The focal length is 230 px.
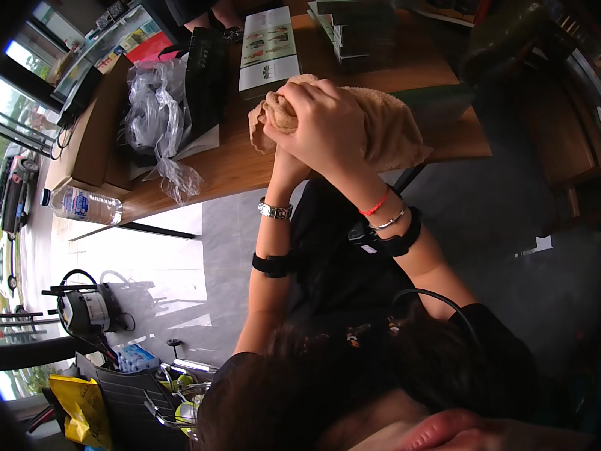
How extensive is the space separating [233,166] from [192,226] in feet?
3.207

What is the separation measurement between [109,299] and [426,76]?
2154 mm

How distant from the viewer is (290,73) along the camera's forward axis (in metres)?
0.307

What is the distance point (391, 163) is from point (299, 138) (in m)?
0.179

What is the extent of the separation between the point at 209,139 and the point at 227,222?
0.927 meters

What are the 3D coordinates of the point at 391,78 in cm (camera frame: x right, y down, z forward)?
(17.8, -29.6, 36.7)

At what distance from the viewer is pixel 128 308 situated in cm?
129.7

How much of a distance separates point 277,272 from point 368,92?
289mm

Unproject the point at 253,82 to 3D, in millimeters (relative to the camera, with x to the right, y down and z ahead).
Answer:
(-79, -230, 317)

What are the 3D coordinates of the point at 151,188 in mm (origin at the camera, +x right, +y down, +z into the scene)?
(-315, -79, 408)

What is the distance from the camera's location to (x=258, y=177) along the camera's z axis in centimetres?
37.9

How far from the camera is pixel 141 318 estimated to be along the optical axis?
1.230 m

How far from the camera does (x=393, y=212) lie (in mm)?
278

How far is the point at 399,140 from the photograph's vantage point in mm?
308

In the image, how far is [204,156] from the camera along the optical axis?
16.07 inches

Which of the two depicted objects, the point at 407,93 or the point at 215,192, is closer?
the point at 407,93

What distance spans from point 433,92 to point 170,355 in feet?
5.578

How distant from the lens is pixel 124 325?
123.8 centimetres

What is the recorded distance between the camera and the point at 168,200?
41.1 centimetres
